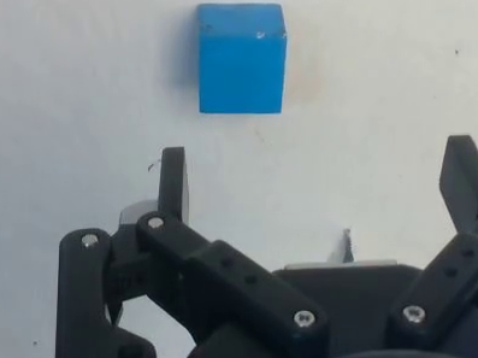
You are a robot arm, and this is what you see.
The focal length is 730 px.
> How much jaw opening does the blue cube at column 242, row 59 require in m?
0.051
